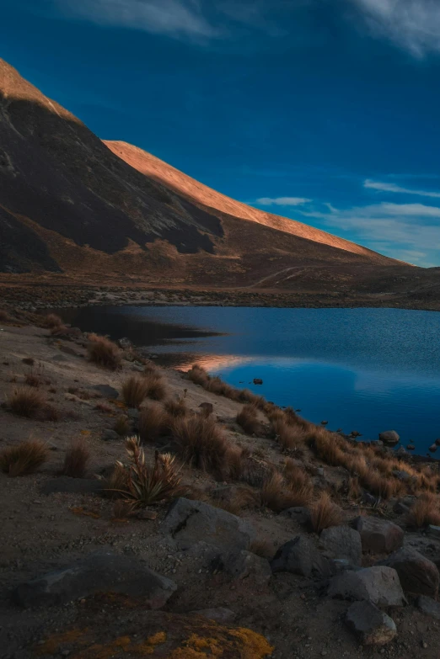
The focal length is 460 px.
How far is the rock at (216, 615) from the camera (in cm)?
368.1
